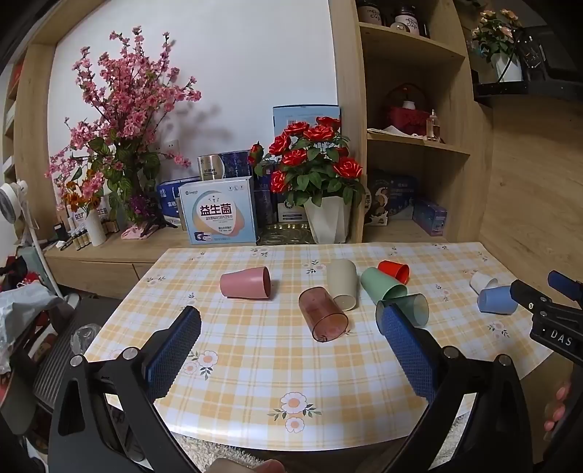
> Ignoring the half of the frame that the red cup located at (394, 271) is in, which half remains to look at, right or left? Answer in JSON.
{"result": "left"}
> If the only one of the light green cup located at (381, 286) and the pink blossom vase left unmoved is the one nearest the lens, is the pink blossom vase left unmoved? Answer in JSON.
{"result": "no"}
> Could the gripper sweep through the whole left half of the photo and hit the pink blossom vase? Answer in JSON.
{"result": "yes"}
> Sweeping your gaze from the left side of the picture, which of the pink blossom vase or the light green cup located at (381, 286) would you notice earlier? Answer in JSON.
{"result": "the pink blossom vase"}
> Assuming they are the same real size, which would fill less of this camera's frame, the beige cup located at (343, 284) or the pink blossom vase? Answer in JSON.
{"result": "the pink blossom vase"}
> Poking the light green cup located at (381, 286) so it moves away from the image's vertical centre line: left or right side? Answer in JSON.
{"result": "left"}
